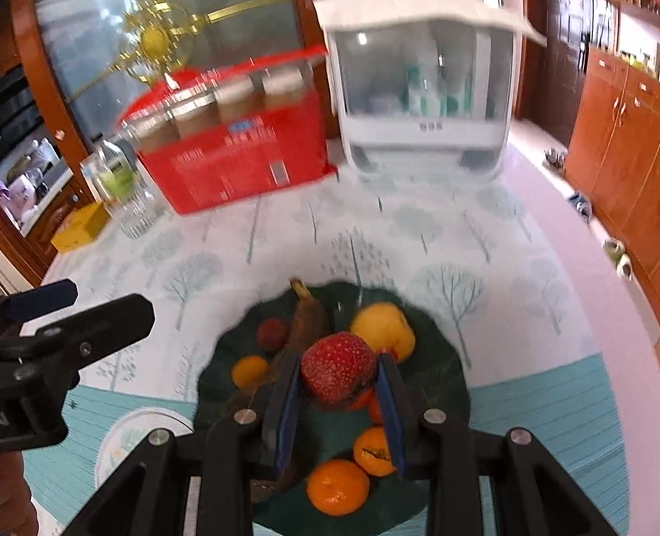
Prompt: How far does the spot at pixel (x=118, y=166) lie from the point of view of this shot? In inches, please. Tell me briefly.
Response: The z-distance from the camera to the spot at pixel (x=118, y=166) is 19.0in.

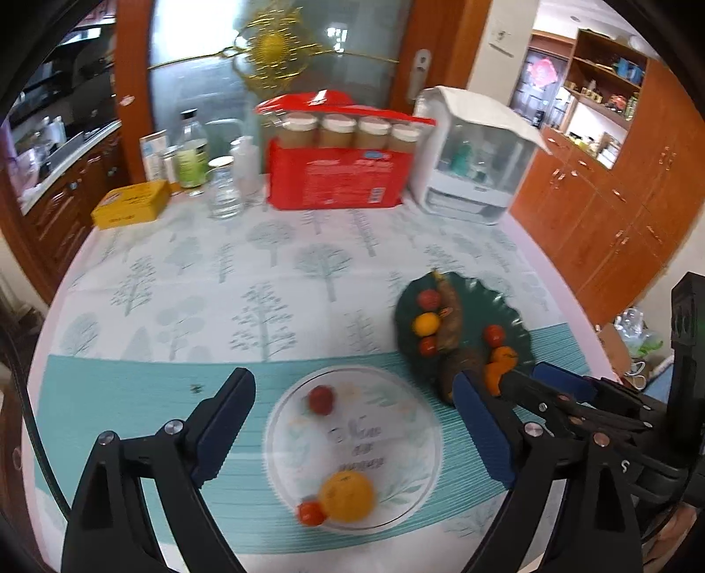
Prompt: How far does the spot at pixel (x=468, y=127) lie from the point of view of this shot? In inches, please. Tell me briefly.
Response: The z-distance from the camera to the spot at pixel (x=468, y=127) is 16.9in.

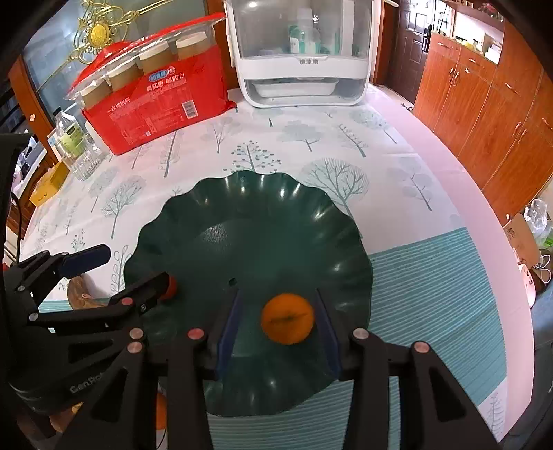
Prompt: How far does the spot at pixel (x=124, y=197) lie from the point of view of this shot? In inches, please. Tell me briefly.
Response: The z-distance from the camera to the spot at pixel (x=124, y=197) is 10.8in.

